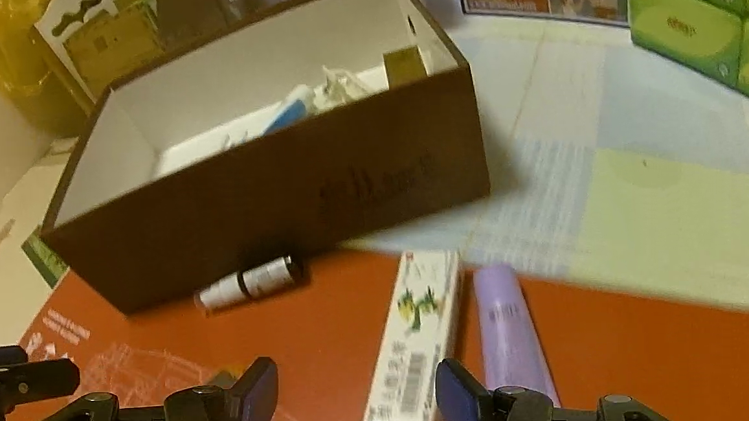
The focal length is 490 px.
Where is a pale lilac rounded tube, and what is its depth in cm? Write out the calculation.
Pixel: (507, 328)
Opposite edges: (481, 349), (536, 330)
Apparent size = √((536 - 481)² + (349 - 330)²) = 58 px
Real size ≈ 3.4 cm
Depth = focal length · real size / apparent size = 490 · 3.4 / 58 = 28.7 cm
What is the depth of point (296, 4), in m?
0.453
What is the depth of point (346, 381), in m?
0.305
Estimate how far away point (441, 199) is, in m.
0.359
